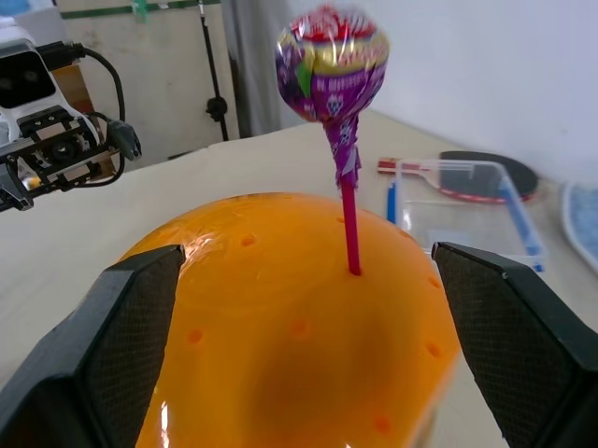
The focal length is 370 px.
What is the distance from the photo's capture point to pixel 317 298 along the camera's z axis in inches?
5.08

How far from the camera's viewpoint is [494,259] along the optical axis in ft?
0.264

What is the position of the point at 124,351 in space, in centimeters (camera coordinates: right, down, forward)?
(-3.1, 2.4, 6.7)

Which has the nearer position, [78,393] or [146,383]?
[78,393]

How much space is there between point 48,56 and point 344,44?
0.269 meters

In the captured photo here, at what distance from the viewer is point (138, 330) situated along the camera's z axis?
0.239 ft

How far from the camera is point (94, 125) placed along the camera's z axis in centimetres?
27.3

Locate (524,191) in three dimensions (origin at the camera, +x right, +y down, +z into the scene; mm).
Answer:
(295, -41, 461)

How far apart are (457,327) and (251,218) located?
0.351 ft

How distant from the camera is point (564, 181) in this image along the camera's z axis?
0.485 m

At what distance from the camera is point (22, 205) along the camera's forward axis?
230 mm

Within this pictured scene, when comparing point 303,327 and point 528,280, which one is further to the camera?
point 303,327

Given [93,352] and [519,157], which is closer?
[93,352]

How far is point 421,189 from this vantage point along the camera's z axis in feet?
1.657

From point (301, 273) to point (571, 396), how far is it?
0.307 ft

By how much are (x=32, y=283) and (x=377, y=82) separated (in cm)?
48.3

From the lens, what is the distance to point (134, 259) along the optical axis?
3.43 inches

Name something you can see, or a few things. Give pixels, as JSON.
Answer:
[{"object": "orange domed lid", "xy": [281, 337]}]
